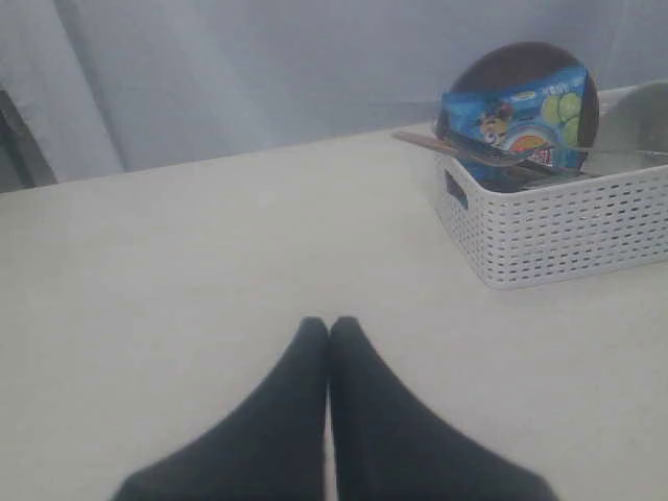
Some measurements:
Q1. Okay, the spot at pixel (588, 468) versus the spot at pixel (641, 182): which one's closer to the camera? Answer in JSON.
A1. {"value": "spot at pixel (588, 468)"}

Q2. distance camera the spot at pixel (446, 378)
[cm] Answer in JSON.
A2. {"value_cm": 33.7}

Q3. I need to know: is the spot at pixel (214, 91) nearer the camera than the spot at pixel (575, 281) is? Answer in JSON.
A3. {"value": false}

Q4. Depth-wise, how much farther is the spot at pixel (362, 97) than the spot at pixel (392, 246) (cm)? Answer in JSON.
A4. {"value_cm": 32.5}

